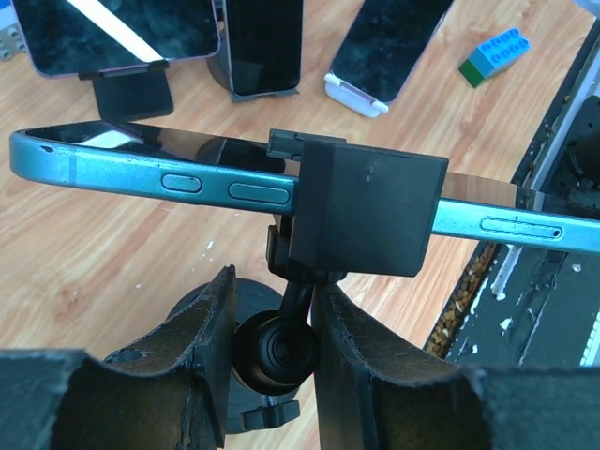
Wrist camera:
### I want the one farther from the camera, the point at (526,101) or the point at (381,352). Answer in a sentence.
Depth comparison of the point at (526,101) and the point at (381,352): the farther is the point at (526,101).

### how much behind the point at (11,334) is the point at (51,109)
In meters, please. Answer in a sentence.
The point at (51,109) is farther from the camera than the point at (11,334) by 0.064 m.

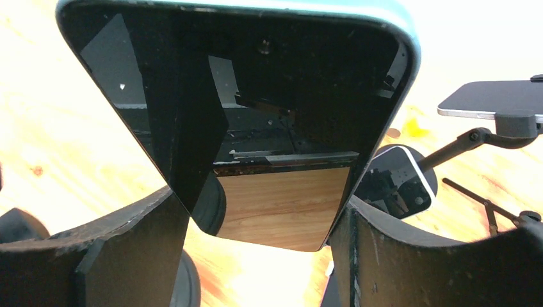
### I want the one farther from the camera, the point at (178,232) or the point at (296,164). Answer in a sentence.
Depth comparison of the point at (178,232) and the point at (296,164): the farther is the point at (178,232).

### how much behind the point at (186,140) is the point at (199,186)
In meters, please. Answer in a sentence.
The point at (199,186) is farther from the camera than the point at (186,140) by 0.023 m.

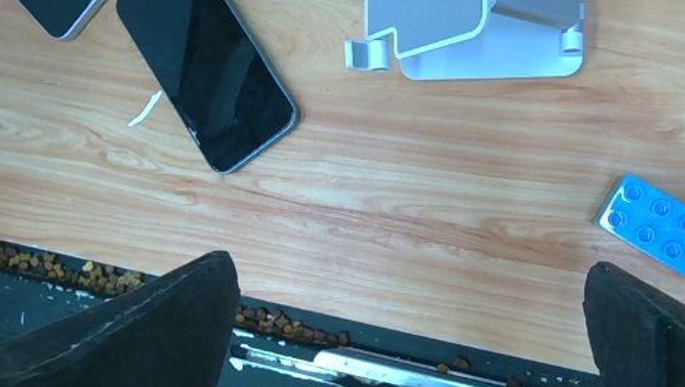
### I want the one farther from the camera, the point at (17,378) or the point at (83,193). Answer in a sentence.
Depth comparison of the point at (17,378) and the point at (83,193): the farther is the point at (83,193).

### how much behind the point at (607,249) is the point at (291,141)
In meters, please. Answer in a sentence.
The point at (291,141) is farther from the camera than the point at (607,249) by 0.065 m.

